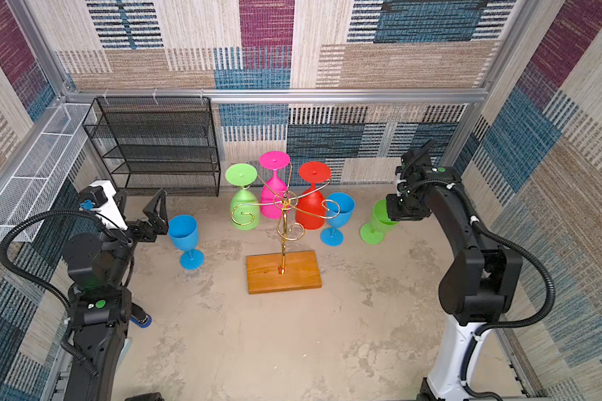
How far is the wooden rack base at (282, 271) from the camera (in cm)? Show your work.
Edge pixels: (245, 275), (319, 267)
True span ≈ 22.0 cm
Span in pixels = √((319 − 245)² + (275 − 267)²) = 74 px
Focal length ≈ 330 px
Depth = focal length × true span / span in pixels = 330 × 22.0 / 74 = 98.1 cm
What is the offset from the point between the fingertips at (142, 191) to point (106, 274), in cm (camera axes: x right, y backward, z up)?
-1.0, 13.6, -14.7
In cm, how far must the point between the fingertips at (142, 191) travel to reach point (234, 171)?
22.0
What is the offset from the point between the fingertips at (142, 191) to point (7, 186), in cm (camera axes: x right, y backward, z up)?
-29.2, -2.0, 1.2
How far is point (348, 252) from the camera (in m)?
1.04
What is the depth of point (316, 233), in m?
1.09
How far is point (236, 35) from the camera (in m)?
0.84
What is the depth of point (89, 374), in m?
0.46
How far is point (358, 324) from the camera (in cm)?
90.5
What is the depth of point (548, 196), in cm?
76.9
